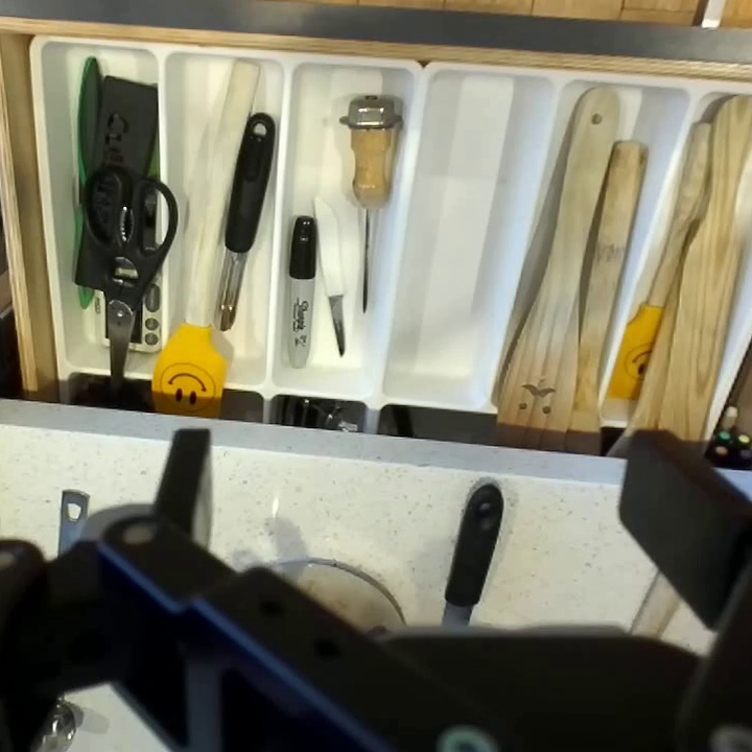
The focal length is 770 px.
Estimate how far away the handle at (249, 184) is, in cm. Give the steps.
True size ~ 11.3 cm
Edge pixels: (236, 252), (264, 114)
Size in the image = sqrt((264 - 236)**2 + (252 - 114)**2) = 141 px
Distance = focal length * true size / size in the image = 770 * 11.3 / 141 = 61.7 cm
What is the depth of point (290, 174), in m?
0.617
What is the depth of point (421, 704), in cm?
7.4
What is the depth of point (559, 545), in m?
0.581
